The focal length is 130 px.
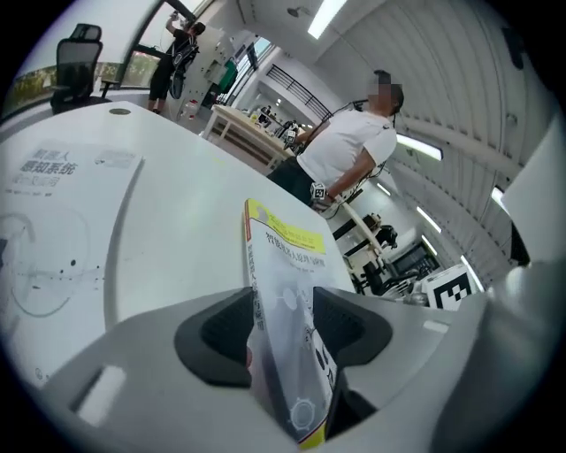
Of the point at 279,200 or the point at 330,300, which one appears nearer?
the point at 330,300

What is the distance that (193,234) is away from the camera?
0.132 metres

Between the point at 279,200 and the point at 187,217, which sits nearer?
the point at 187,217

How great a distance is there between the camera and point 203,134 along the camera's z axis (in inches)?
40.59

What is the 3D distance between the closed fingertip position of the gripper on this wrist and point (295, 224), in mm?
213

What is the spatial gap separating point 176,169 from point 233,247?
0.157 m

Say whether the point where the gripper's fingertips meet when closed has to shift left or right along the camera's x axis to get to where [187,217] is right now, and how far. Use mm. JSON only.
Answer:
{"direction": "left", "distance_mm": 118}

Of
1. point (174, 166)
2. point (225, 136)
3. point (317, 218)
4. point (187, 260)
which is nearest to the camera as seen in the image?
point (187, 260)

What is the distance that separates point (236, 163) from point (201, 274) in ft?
0.982

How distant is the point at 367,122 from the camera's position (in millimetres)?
578

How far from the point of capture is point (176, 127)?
9.44 inches

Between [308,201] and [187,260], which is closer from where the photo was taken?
[187,260]

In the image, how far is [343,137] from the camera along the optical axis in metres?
0.657

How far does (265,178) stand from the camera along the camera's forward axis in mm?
380

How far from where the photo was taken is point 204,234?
0.140 m

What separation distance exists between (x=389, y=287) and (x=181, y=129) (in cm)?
250.4

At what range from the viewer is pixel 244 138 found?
2.911m

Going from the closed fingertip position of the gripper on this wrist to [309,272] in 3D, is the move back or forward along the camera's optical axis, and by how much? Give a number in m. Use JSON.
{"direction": "forward", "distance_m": 0.097}

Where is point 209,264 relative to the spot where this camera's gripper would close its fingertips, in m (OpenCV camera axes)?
(-0.079, -0.013, 0.011)

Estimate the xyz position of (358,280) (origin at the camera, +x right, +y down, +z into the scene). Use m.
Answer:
(1.289, 0.945, 1.924)

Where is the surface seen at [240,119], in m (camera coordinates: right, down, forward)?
(-0.367, -0.974, 1.020)

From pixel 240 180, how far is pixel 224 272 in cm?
21.4

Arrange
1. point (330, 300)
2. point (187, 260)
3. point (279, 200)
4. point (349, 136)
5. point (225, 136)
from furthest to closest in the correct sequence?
point (225, 136), point (349, 136), point (279, 200), point (187, 260), point (330, 300)

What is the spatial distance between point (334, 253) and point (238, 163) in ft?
1.189

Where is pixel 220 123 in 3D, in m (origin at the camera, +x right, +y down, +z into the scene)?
(-1.472, -2.474, 2.653)

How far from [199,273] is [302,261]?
0.510 ft

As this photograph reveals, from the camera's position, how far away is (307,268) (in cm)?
21.0
